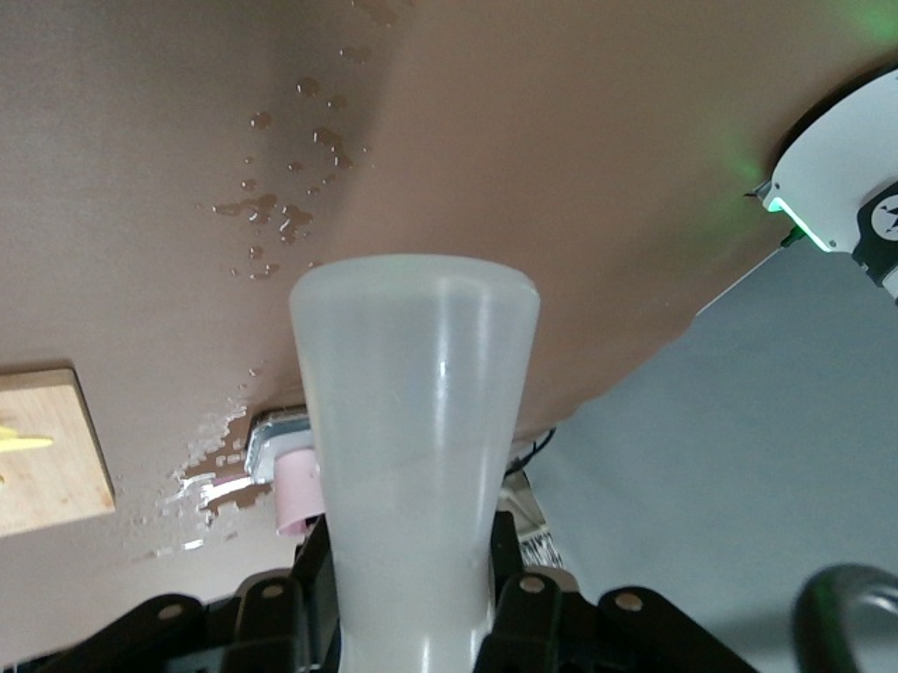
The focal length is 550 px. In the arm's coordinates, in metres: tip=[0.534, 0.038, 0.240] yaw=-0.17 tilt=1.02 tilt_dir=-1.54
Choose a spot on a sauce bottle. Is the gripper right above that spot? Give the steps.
Sauce bottle: at (414, 449)
Going straight down, the gripper lands at: (274, 44)
Error right in the image ≈ 0.006 m
Error up in the image ≈ 0.057 m (as if seen from straight overhead; perspective puts the point's pixel below the landing spot)
Image right, in the arm's axes = (cos(yaw), sin(yaw)) = (cos(-0.17), sin(-0.17)) = (0.986, -0.169)
Image up, in the arm's axes = (-sin(yaw), cos(yaw)) = (0.169, 0.986)
Move = error right × image right + error up × image up = 0.006 × (0.986, -0.169) + 0.057 × (0.169, 0.986) = (0.016, 0.055) m
Goal = tip + move = (0.534, 0.038) + (0.016, 0.055) = (0.550, 0.093) m
Distance to move = √(0.016² + 0.055²) = 0.057 m
Lined up (within 0.02 m)? 0.057 ≥ 0.02, so no
